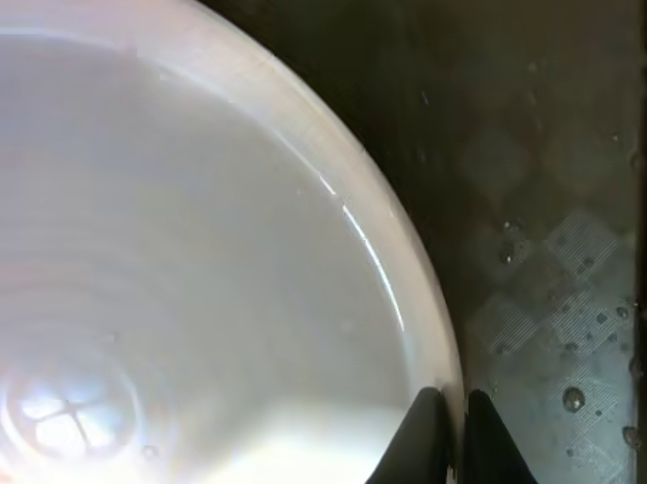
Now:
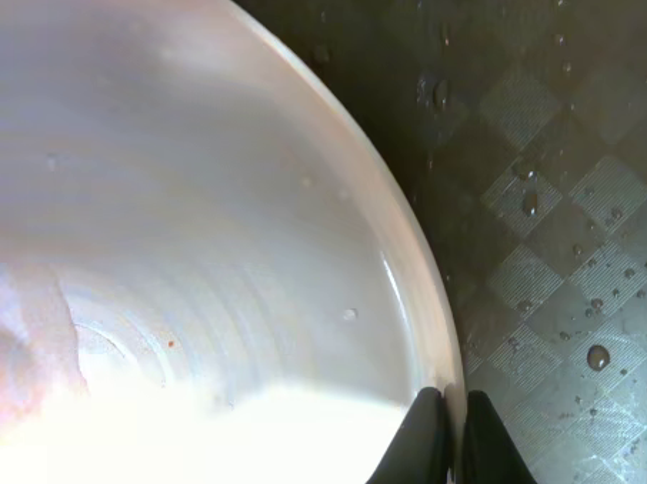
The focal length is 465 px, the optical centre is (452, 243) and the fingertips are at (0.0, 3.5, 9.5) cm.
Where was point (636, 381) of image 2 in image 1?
[610, 422]
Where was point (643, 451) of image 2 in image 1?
out of view
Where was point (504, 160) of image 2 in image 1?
[481, 212]
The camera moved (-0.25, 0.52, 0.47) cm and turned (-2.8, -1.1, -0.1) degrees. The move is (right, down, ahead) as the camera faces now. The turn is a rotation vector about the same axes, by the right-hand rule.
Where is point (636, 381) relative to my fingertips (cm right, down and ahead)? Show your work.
Same point in image 1: (610, 422)
Lens distortion: small
Corrected for the turn = (610, 422) rotated by (2.8, 1.1, 0.1) degrees = (617, 398)
Disparity in x = 617 - 636 = -19 px
Pixels from centre = 617 - 452 = 165 px
Depth = (focal length * move right - pixels from centre * move ahead) / disparity = (465 * (-0.25) - 165 * 0.47) / (-19) = (-116.25 - 77.55) / (-19) = -193.8 / (-19) = 10.2 cm
Right of the camera = (x - centre x) * depth / focal length = (636 - 452) * 10.2 / 465 = 4.0 cm
Down from the camera = (y - centre y) * depth / focal length = (381 - 243) * 10.2 / 465 = 3.0 cm
From the fingertips = (right, down, depth) - fingertips = (4.0, 3.0, 10.2) - (0.0, 3.5, 9.5) = (4.0, -0.5, 0.7) cm
Between the fingers? maybe
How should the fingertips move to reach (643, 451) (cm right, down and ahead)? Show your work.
Same point in image 1: out of view, so can't triangulate
Depth by eye: about 10.5 cm
Right of the camera = (x - centre x) * depth / focal length = (643 - 452) * 10.5 / 465 = 4.3 cm
Down from the camera = (y - centre y) * depth / focal length = (451 - 243) * 10.5 / 465 = 4.7 cm
From the fingertips = (right, down, depth) - fingertips = (4.3, 4.7, 10.5) - (0.0, 3.5, 9.5) = (4.3, 1.2, 1.0) cm
Between the fingers? maybe
